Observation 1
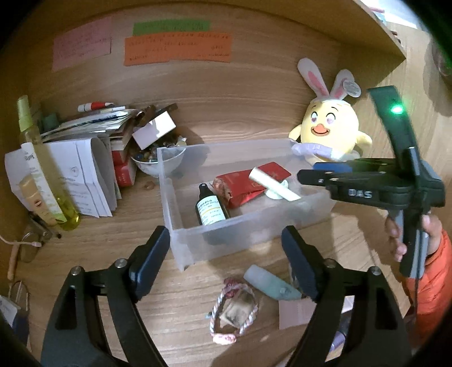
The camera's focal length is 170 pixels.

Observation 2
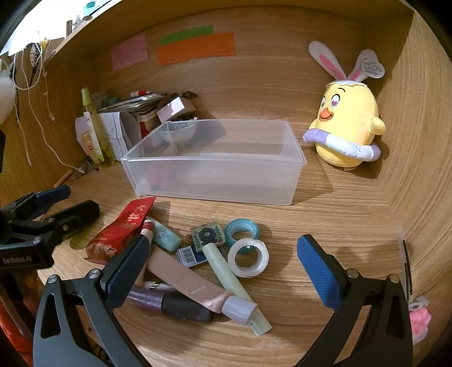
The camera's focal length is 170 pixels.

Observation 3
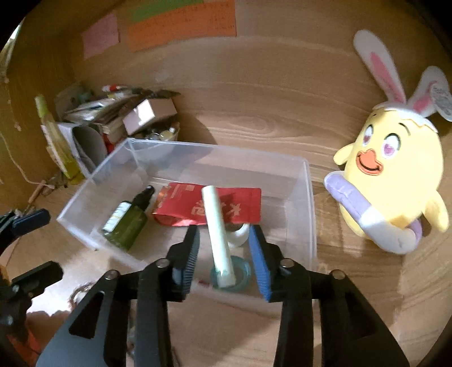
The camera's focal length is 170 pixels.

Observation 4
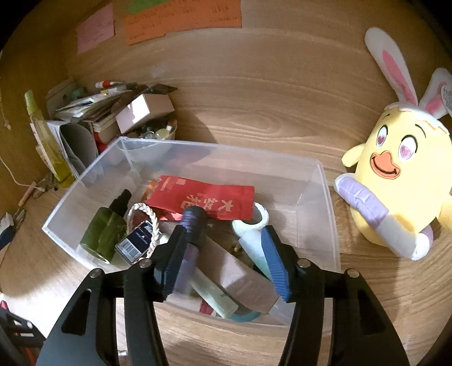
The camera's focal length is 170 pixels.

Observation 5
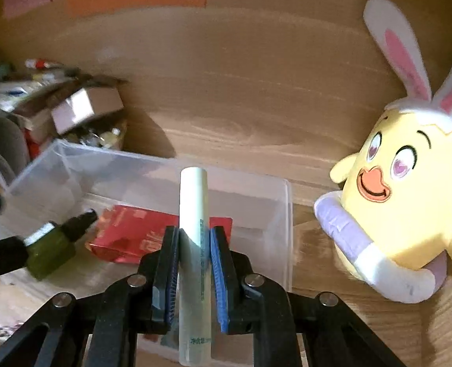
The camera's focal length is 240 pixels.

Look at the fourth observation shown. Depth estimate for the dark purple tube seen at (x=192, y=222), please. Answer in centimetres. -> 15.5
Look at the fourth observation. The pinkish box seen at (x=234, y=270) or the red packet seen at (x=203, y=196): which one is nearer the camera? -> pinkish box
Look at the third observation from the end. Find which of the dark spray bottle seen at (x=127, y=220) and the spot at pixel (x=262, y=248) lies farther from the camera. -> dark spray bottle seen at (x=127, y=220)
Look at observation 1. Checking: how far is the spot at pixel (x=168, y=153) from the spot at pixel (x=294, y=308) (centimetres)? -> 26.7
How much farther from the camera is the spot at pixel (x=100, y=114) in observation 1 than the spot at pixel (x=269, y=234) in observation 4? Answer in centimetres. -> 9.6
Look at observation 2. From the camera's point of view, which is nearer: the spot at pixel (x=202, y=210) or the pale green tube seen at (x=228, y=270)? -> pale green tube seen at (x=228, y=270)
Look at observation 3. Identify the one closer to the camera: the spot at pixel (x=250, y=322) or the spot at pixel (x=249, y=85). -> spot at pixel (x=250, y=322)
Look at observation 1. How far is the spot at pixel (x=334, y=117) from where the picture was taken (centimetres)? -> 29.8
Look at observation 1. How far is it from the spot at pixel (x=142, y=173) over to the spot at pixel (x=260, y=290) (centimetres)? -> 29.5
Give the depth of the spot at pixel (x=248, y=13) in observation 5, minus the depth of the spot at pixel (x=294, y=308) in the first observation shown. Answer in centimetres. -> 7.4
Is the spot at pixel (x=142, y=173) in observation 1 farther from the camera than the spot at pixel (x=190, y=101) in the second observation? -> no
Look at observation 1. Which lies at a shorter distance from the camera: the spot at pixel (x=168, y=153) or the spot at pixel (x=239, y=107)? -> spot at pixel (x=168, y=153)
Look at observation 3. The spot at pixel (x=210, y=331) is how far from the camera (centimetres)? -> 12.9
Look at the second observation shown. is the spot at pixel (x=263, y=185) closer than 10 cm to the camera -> no
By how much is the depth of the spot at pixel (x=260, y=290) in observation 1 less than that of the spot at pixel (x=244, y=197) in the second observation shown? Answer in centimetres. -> 7.4
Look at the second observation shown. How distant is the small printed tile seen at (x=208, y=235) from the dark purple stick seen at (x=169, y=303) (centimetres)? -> 8.6
